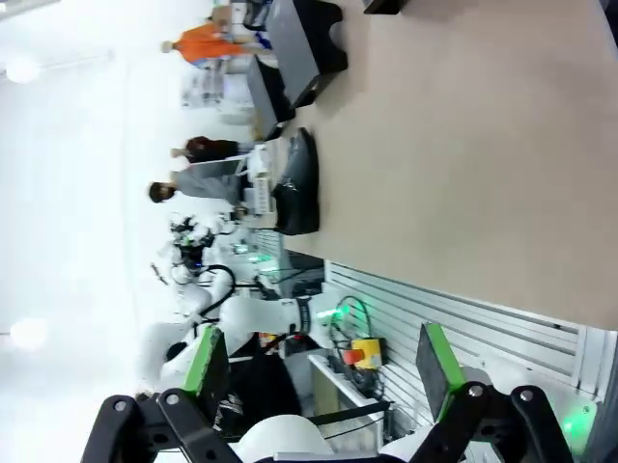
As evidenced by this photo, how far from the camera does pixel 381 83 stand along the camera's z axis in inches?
20.12

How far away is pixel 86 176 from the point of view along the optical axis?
4.05 m

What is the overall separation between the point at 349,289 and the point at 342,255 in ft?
1.19

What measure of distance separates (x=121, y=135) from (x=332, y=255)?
459.9 cm

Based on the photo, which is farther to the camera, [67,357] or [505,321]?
[67,357]

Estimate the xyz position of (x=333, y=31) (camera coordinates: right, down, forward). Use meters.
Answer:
(0.050, -0.431, 0.639)

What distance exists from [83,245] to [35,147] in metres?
1.60

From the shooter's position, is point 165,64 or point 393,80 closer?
point 393,80

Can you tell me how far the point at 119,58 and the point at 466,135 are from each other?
5.40 metres

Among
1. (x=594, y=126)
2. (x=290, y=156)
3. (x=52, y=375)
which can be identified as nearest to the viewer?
(x=594, y=126)

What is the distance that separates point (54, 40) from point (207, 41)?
233.4 cm

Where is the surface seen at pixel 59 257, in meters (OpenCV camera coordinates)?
(-3.417, 0.254, 3.921)

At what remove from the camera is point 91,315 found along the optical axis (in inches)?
162.57

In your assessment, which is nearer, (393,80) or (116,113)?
(393,80)

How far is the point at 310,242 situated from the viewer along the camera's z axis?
0.96 metres

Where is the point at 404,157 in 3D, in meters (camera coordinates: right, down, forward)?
(0.134, -0.114, 0.475)

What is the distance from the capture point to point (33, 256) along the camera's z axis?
3744mm

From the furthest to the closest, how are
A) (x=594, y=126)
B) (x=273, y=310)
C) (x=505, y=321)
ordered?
1. (x=273, y=310)
2. (x=505, y=321)
3. (x=594, y=126)

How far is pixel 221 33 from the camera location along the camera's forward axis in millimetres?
3554

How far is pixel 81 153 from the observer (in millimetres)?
3996

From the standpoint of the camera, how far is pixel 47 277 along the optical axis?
3845 millimetres

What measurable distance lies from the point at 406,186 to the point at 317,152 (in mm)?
406

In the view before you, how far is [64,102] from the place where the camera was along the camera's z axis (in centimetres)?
382.0
